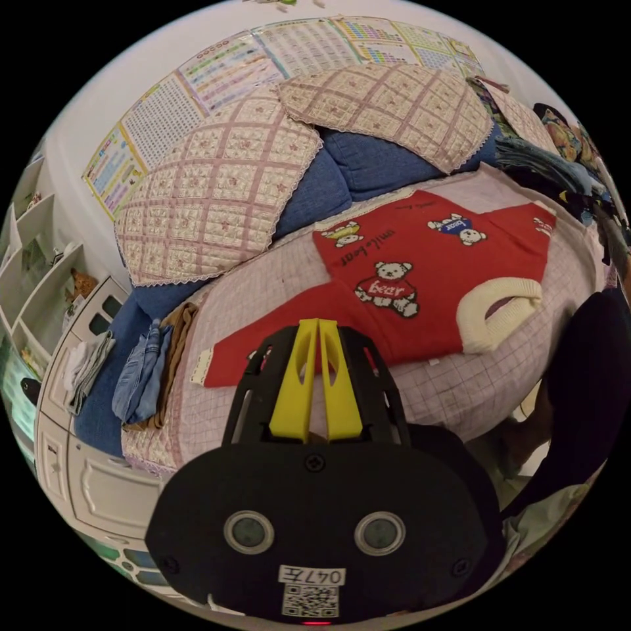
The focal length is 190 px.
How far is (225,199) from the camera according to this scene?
54.5cm

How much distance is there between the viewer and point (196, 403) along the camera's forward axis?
0.346m

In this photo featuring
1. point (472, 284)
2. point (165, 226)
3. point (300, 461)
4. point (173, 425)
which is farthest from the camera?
point (165, 226)

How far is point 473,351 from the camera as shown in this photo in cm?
19.2

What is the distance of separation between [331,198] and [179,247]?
0.642 meters

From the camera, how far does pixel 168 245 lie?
1.967 ft

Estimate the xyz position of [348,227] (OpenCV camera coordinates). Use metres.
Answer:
(0.093, -0.278, 0.512)

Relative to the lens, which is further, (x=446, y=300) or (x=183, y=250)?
(x=183, y=250)

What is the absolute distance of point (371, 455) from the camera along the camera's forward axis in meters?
0.048

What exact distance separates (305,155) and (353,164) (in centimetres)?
19.0

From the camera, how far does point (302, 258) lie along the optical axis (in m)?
0.511

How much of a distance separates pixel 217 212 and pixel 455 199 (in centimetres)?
84.1

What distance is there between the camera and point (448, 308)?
0.799 ft

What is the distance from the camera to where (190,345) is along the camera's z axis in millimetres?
487

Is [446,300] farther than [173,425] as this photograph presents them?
No

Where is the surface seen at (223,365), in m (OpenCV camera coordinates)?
(-0.206, 0.100, 0.368)

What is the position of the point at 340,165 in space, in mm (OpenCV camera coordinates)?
(95, -619, 586)

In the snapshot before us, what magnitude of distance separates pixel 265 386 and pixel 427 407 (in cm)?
22.4

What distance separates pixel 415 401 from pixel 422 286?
0.629 ft

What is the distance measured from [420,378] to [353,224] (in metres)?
0.469

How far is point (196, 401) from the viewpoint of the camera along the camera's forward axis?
0.350 meters

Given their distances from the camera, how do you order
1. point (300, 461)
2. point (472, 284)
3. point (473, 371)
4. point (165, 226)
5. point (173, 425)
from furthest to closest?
point (165, 226) → point (173, 425) → point (472, 284) → point (473, 371) → point (300, 461)

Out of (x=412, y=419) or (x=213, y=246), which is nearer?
(x=412, y=419)
